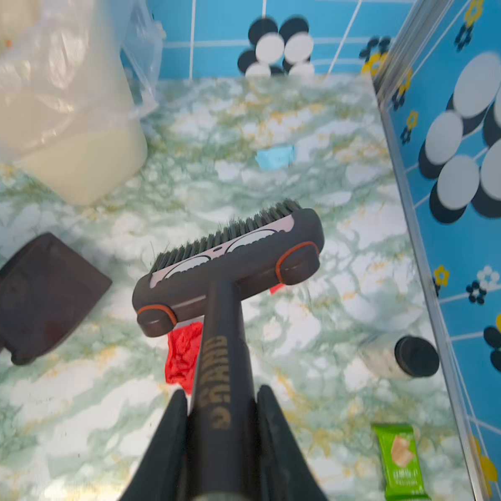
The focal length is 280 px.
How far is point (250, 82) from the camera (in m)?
0.599
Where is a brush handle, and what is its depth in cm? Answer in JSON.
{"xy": [223, 423], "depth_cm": 7.3}
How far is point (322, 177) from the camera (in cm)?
51.8
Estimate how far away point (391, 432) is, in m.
0.371
